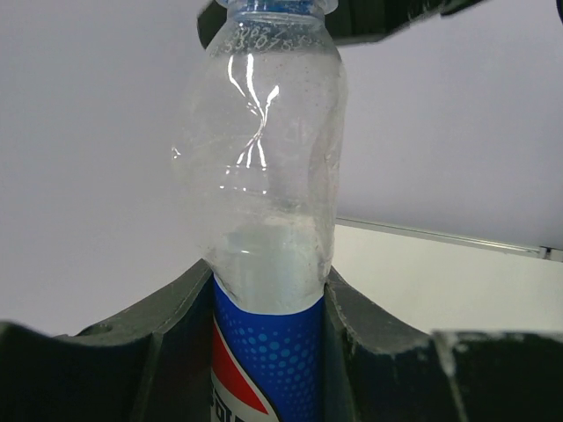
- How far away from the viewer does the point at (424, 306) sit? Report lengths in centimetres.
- Relative to the camera, the point at (424, 306) sits at a depth of 69.2 centimetres.
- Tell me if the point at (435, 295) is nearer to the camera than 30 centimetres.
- no
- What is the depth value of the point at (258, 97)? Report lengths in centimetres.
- The z-distance from the camera to the point at (258, 97) is 8.9 centimetres.
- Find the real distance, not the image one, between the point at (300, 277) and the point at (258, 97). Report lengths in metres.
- Measured in 3D, the distance from the point at (300, 277) to the point at (258, 97) is 0.044 metres.
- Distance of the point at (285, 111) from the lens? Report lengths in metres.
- The point at (285, 111) appears at a camera distance of 0.089 metres.
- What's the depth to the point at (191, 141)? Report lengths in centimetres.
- Along the camera's viewing axis, the point at (191, 141) is 9.3 centimetres out.
